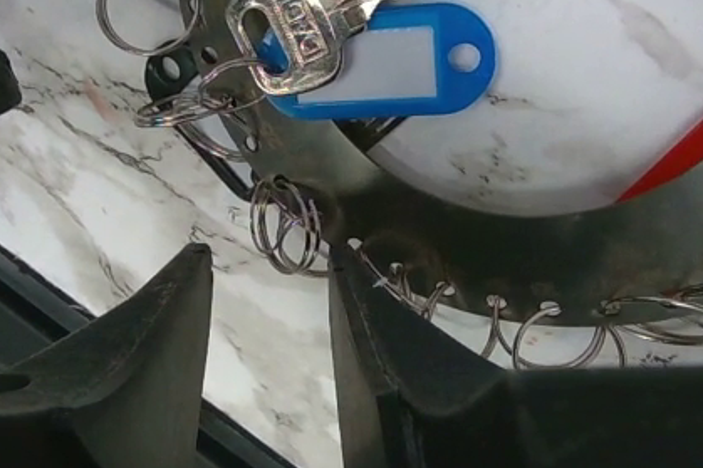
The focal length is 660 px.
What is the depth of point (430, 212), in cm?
14.3
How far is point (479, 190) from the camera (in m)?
0.144
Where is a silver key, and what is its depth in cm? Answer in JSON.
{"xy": [314, 15], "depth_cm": 13.0}
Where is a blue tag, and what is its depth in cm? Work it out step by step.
Pixel: (421, 59)
Edge pixels: (379, 7), (384, 116)
Size in pixels = √((384 - 379)² + (116 - 7)²) = 109 px
Actual size ≈ 2.2 cm
Depth = focal length · actual size / size in pixels = 660 · 2.2 / 109 = 13.3 cm
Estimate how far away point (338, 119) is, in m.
0.143
